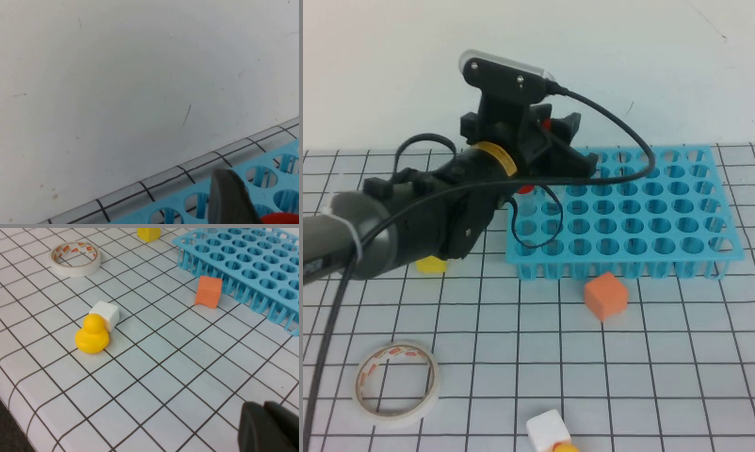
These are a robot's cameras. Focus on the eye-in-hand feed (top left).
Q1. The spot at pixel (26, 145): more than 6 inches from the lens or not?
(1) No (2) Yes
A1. 2

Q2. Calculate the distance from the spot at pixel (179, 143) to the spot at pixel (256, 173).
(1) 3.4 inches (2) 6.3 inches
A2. 1

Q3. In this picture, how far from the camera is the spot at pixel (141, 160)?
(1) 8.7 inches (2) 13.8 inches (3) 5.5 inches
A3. 2

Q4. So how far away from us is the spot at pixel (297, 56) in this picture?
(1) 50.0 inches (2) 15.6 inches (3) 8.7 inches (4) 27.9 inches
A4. 2

